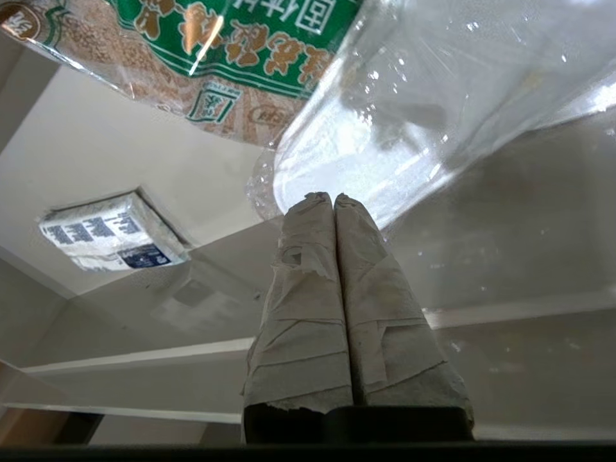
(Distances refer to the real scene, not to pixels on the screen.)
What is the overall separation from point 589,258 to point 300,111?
0.18 m

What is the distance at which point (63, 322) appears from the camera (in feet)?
2.45

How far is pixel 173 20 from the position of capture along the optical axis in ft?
0.68

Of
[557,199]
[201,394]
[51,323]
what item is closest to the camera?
[557,199]

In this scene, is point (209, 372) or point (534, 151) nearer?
point (534, 151)

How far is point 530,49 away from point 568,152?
0.202ft

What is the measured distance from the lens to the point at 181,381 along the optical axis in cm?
36.6

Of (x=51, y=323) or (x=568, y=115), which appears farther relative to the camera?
(x=51, y=323)

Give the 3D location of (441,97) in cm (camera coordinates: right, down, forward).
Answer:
(8.3, -8.3, 25.9)

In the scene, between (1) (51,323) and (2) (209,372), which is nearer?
(2) (209,372)

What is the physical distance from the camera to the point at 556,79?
0.24m

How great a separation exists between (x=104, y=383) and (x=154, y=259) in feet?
0.53

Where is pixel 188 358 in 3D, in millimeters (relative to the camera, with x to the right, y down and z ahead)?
(-113, 121, 387)

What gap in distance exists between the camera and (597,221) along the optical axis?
20.7cm

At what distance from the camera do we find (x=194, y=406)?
33.0 cm

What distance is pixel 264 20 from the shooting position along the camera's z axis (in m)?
0.22

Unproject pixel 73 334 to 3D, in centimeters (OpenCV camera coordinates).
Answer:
(-38.4, 17.0, 66.1)

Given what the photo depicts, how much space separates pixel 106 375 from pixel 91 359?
0.08m

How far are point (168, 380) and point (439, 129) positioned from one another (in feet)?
1.05

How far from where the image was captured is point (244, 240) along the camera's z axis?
0.46 metres

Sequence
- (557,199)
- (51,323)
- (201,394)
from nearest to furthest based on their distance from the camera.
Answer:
(557,199)
(201,394)
(51,323)

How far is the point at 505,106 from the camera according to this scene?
0.25 m
